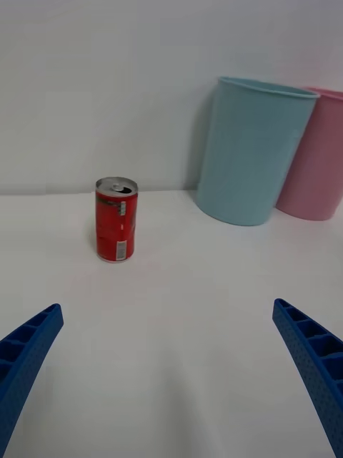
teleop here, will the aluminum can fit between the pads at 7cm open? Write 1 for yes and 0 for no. 1
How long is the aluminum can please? 11.0cm
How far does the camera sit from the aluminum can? 33.9cm
